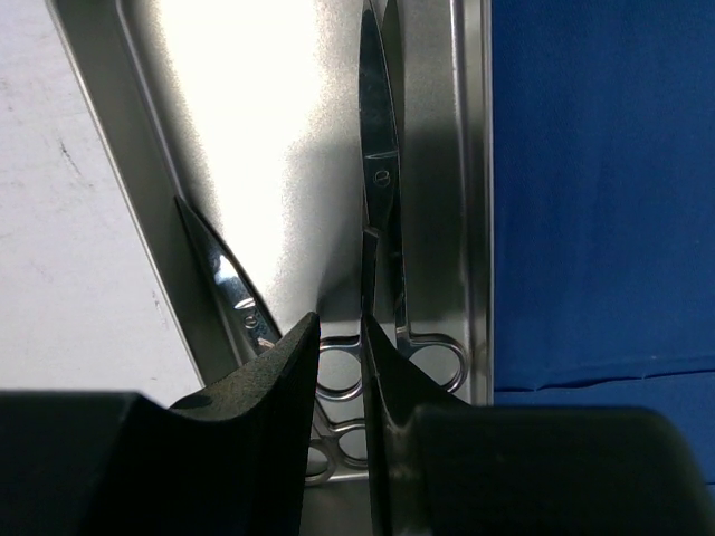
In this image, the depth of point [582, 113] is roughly 12 centimetres.
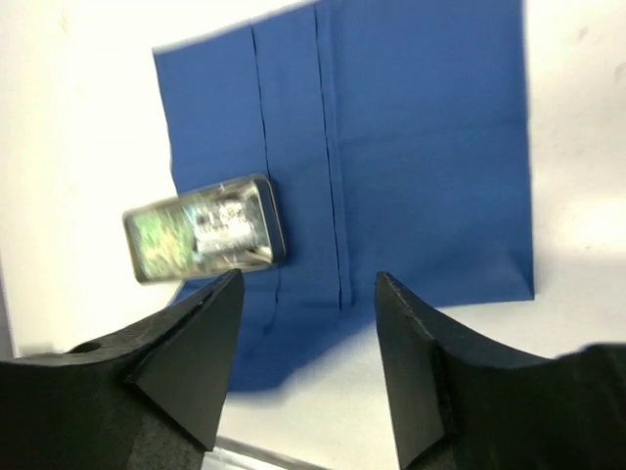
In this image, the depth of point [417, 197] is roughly 33 centimetres.
